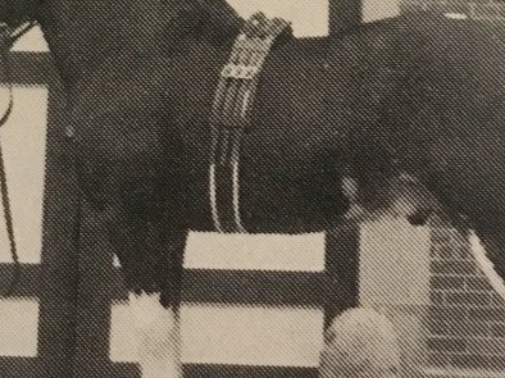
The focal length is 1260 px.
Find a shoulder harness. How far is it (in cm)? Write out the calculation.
Position in the image: (237, 115)
Edge pixels: (217, 231), (258, 13)
Apparent size = √((258 − 217)² + (231 − 13)²) = 222 px
True size ≈ 76.9 cm
Depth = focal length × true size ÷ apparent size = 1260 × 76.9 ÷ 222 = 436.5 cm
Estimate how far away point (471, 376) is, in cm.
525.0
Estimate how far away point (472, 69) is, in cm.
428.8
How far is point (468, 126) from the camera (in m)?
4.25
